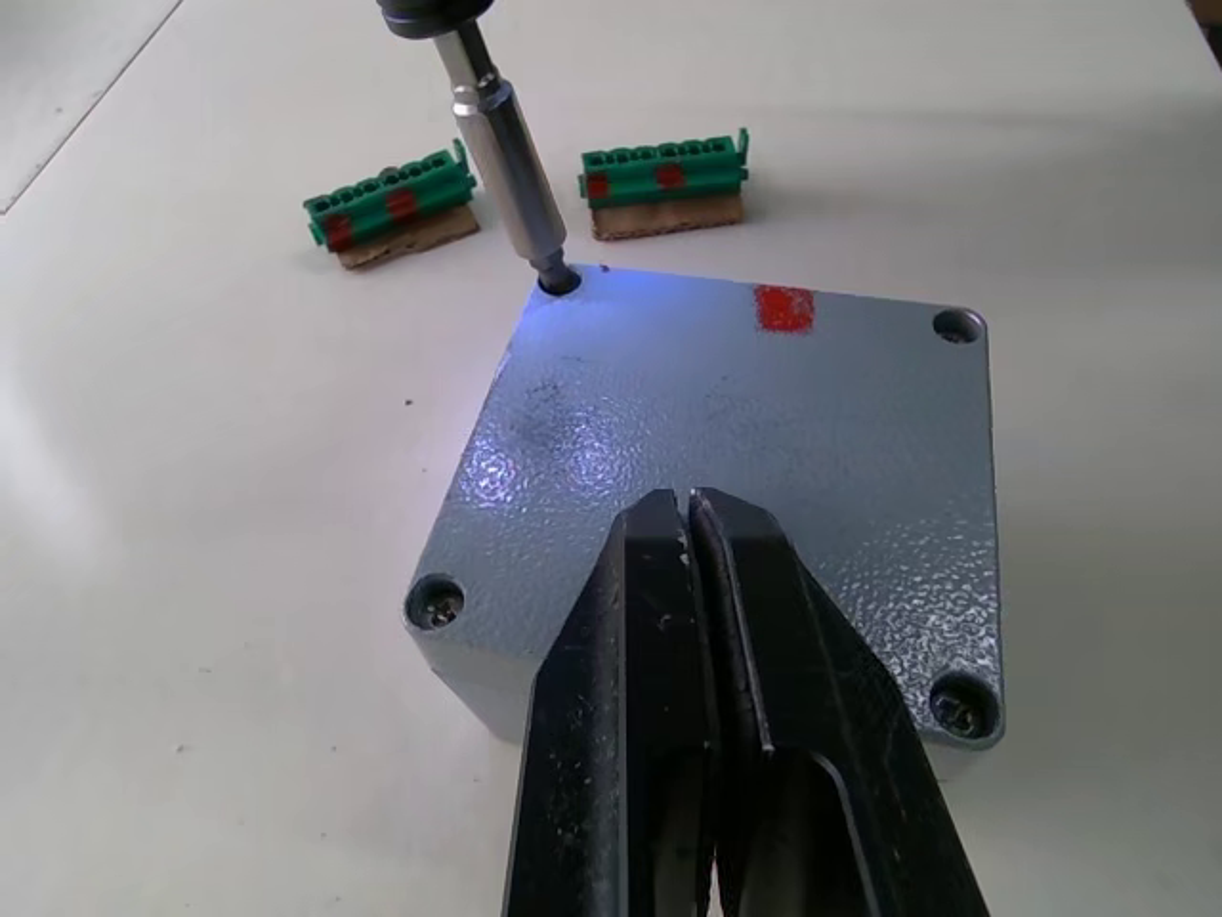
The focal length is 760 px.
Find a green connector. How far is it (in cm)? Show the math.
Position in the image: (354, 214)
Endpoints: (380, 172), (401, 224)
Apparent size = √((401 − 380)² + (224 − 172)²) = 56 px
Real size ≈ 1.5 cm
Distance from the camera = focal length × real size / apparent size = 760 × 1.5 / 56 = 20.4 cm
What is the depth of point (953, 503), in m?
0.108
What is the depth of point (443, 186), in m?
0.222
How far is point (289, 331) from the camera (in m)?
0.212
